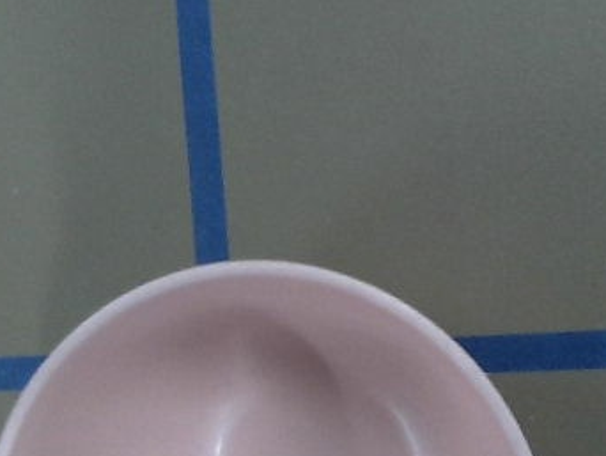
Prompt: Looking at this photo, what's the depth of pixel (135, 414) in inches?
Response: Pixel (135, 414) sits about 8.1 inches away.

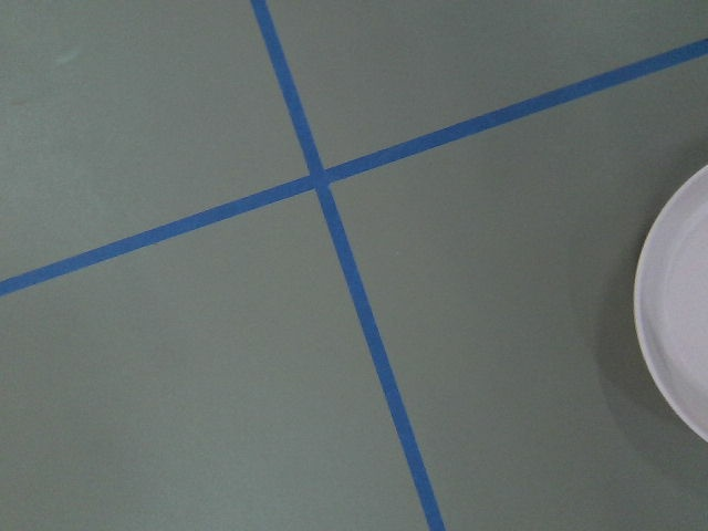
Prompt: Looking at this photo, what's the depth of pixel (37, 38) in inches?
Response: Pixel (37, 38) sits about 14.6 inches away.

